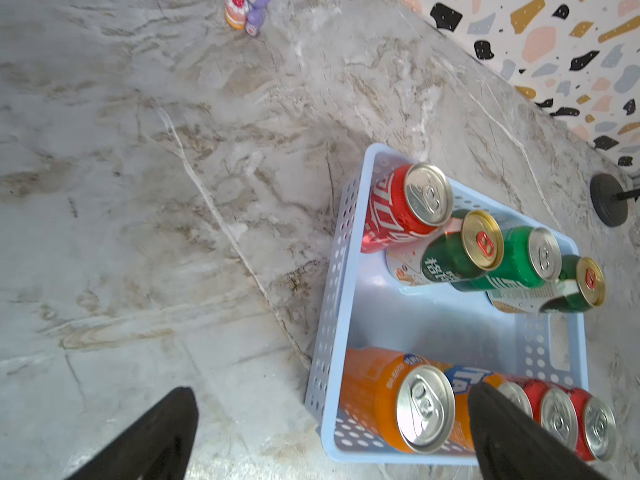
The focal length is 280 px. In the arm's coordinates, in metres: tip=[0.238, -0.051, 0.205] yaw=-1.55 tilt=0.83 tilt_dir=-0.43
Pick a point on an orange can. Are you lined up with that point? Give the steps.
Orange can: pixel (396, 397)
Going straight down, the gripper lands at: (243, 347)
Error right in the image ≈ 0.087 m
Error up in the image ≈ -0.026 m
Image right, in the arm's axes = (cos(yaw), sin(yaw)) = (cos(-1.55), sin(-1.55)) = (0.021, -1.000)
Image up, in the arm's axes = (-sin(yaw), cos(yaw)) = (1.000, 0.021)
Move = error right · image right + error up · image up = 0.087 · (0.021, -1.000) + (-0.026) · (1.000, 0.021) = (-0.024, -0.088) m
New position = tip + move = (0.238, -0.051) + (-0.024, -0.088) = (0.214, -0.139) m
Length of the move = √((-0.024)² + (-0.088)²) = 0.091 m
Lined up (within 0.02 m)? 0.091 ≥ 0.02, so no
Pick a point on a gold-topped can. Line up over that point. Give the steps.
Gold-topped can: pixel (577, 292)
Going straight down, the gripper lands at: (243, 347)
Error right in the image ≈ 0.332 m
Error up in the image ≈ 0.049 m
Image right, in the arm's axes = (cos(yaw), sin(yaw)) = (cos(-1.55), sin(-1.55)) = (0.021, -1.000)
Image up, in the arm's axes = (-sin(yaw), cos(yaw)) = (1.000, 0.021)
Move = error right · image right + error up · image up = 0.332 · (0.021, -1.000) + 0.049 · (1.000, 0.021) = (0.056, -0.331) m
New position = tip + move = (0.238, -0.051) + (0.056, -0.331) = (0.294, -0.382) m
Length of the move = √(0.056² + (-0.331)²) = 0.336 m
Lined up to begin with (within 0.02 m)? 0.336 ≥ 0.02, so no
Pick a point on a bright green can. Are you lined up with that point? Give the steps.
Bright green can: pixel (530, 266)
Going straight down, the gripper lands at: (243, 347)
Error right in the image ≈ 0.256 m
Error up in the image ≈ 0.071 m
Image right, in the arm's axes = (cos(yaw), sin(yaw)) = (cos(-1.55), sin(-1.55)) = (0.021, -1.000)
Image up, in the arm's axes = (-sin(yaw), cos(yaw)) = (1.000, 0.021)
Move = error right · image right + error up · image up = 0.256 · (0.021, -1.000) + 0.071 · (1.000, 0.021) = (0.076, -0.255) m
New position = tip + move = (0.238, -0.051) + (0.076, -0.255) = (0.314, -0.306) m
Length of the move = √(0.076² + (-0.255)²) = 0.266 m
Lined up (within 0.02 m)? 0.266 ≥ 0.02, so no
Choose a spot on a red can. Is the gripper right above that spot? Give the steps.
Red can: pixel (409, 205)
Going straight down, the gripper lands at: (243, 347)
Error right in the image ≈ 0.106 m
Error up in the image ≈ 0.108 m
Image right, in the arm's axes = (cos(yaw), sin(yaw)) = (cos(-1.55), sin(-1.55)) = (0.021, -1.000)
Image up, in the arm's axes = (-sin(yaw), cos(yaw)) = (1.000, 0.021)
Move = error right · image right + error up · image up = 0.106 · (0.021, -1.000) + 0.108 · (1.000, 0.021) = (0.110, -0.104) m
New position = tip + move = (0.238, -0.051) + (0.110, -0.104) = (0.348, -0.155) m
Length of the move = √(0.110² + (-0.104)²) = 0.151 m
Lined up (within 0.02 m)? 0.151 ≥ 0.02, so no
